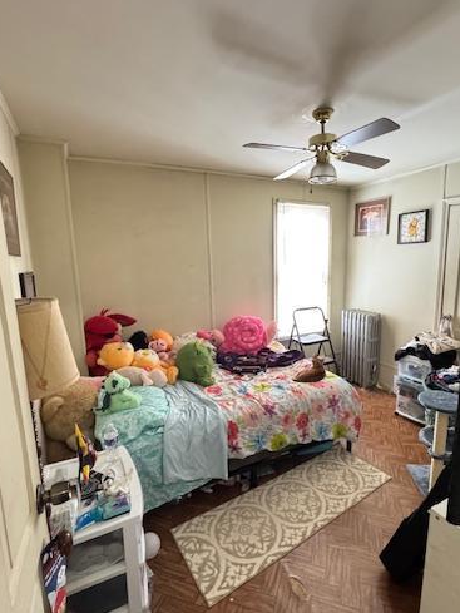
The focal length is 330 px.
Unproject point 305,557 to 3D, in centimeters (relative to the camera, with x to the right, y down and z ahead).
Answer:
(41, 137, 173)

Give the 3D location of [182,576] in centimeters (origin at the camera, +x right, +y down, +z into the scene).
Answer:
(-24, 138, 167)

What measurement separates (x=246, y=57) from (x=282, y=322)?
9.51ft

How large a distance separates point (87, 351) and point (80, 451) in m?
1.42

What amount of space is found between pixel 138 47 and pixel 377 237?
3.16m

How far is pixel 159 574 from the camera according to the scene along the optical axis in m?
1.69

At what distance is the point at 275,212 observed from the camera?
3.77 m

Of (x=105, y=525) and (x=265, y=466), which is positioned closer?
(x=105, y=525)

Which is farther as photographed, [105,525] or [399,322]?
[399,322]

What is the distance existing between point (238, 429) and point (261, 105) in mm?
1982

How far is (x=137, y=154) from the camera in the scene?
2.90m

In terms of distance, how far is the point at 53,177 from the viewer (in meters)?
2.54

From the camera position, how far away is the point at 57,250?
2.58m

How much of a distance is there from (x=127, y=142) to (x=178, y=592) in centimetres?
287

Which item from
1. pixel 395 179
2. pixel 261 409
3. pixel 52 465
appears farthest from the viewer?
pixel 395 179

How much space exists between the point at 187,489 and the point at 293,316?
2433 mm

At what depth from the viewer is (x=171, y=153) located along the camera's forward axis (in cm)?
284

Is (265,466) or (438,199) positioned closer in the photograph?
(265,466)

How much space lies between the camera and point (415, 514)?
1.51 metres

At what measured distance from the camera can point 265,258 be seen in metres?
3.79

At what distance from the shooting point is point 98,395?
84.7 inches

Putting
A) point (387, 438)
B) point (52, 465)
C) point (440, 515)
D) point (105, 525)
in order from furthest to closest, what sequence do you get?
point (387, 438) → point (52, 465) → point (105, 525) → point (440, 515)

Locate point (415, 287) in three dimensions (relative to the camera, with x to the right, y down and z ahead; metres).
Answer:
(1.97, -0.20, 3.35)
